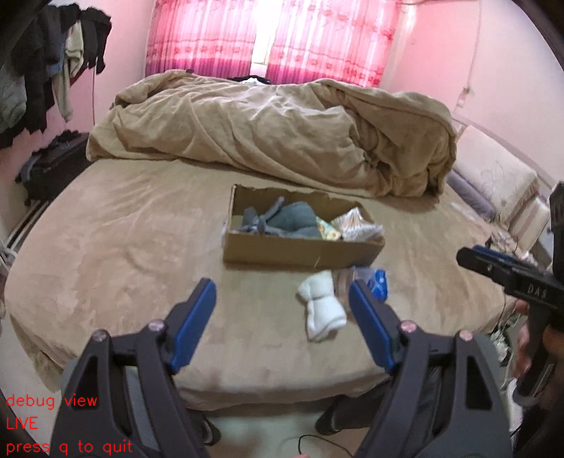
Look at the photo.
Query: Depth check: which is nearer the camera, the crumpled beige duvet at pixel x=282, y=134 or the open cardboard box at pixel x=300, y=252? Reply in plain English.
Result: Comparing the crumpled beige duvet at pixel x=282, y=134 and the open cardboard box at pixel x=300, y=252, the smaller distance from the camera belongs to the open cardboard box.
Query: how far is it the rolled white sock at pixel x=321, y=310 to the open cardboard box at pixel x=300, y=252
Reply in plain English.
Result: The segment joining the rolled white sock at pixel x=321, y=310 and the open cardboard box at pixel x=300, y=252 has a length of 3.6 in.
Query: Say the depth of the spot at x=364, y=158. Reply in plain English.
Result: The spot at x=364, y=158 appears at a camera distance of 23.0 in.
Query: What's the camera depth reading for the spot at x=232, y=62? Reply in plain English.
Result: The estimated depth of the spot at x=232, y=62 from the camera is 80.6 in.
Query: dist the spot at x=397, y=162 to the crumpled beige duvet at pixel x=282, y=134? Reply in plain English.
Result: Between the spot at x=397, y=162 and the crumpled beige duvet at pixel x=282, y=134, the distance is 14.2 in.
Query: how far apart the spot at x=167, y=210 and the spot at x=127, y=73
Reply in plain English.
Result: The segment joining the spot at x=167, y=210 and the spot at x=127, y=73 has a length of 102.4 in.
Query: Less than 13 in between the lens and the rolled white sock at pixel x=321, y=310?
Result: yes
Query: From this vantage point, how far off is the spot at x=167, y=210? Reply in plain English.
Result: In camera coordinates, the spot at x=167, y=210 has a depth of 15.1 in.
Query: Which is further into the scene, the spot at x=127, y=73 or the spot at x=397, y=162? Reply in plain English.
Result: Comparing how far the spot at x=127, y=73 and the spot at x=397, y=162 are from the camera, the farther is the spot at x=127, y=73.
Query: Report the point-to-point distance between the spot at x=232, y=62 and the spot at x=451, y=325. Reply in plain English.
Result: distance from the spot at x=232, y=62 to the spot at x=451, y=325 is roughly 117.4 in
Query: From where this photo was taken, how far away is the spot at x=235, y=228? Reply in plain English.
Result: The distance from the camera to the spot at x=235, y=228 is 14.8 in.
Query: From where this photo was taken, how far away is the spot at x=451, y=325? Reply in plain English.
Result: Along the camera's viewing axis, the spot at x=451, y=325 is 12.0 in out.
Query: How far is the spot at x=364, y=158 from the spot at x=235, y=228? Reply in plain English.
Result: The actual distance between the spot at x=364, y=158 and the spot at x=235, y=228 is close to 17.4 in.
